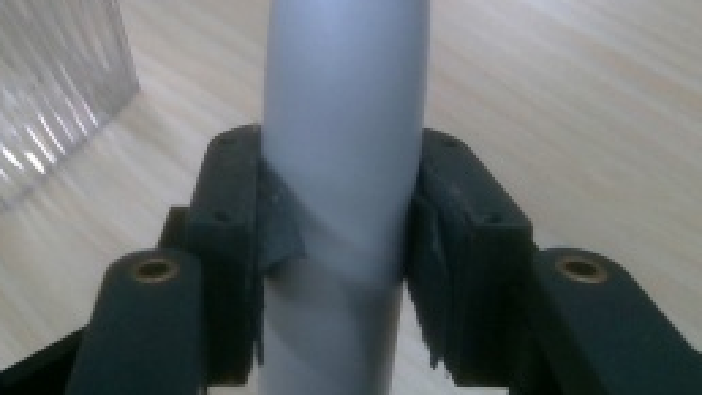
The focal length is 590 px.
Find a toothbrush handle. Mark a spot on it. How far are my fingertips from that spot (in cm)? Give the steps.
Where the fingertips would meet: pixel (323, 167), depth ~ 11.2 cm
Toothbrush handle: pixel (346, 53), depth ~ 8.1 cm
Forward = object depth - fingertip depth = 8.1 - 11.2 = -3.1 cm
Right of the fingertips ~ 0.1 cm
Down from the fingertips ~ -1.7 cm
Straight-line distance = sqrt(forward**2 + right**2 + down**2) = sqrt((-3.1)**2 + 0.1**2 + (-1.7)**2) = 3.5 cm
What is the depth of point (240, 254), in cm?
7.2
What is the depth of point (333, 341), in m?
0.09
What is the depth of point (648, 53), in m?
0.27
